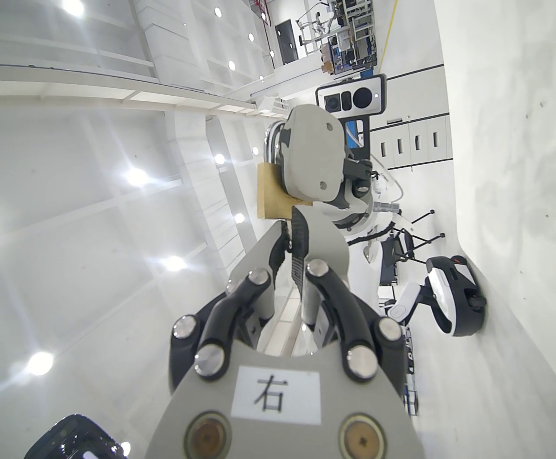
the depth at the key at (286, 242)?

Depth: 0.4 ft.

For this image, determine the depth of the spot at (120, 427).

Its depth is about 8.7 ft.

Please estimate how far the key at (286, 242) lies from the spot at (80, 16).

15.3 ft or so.

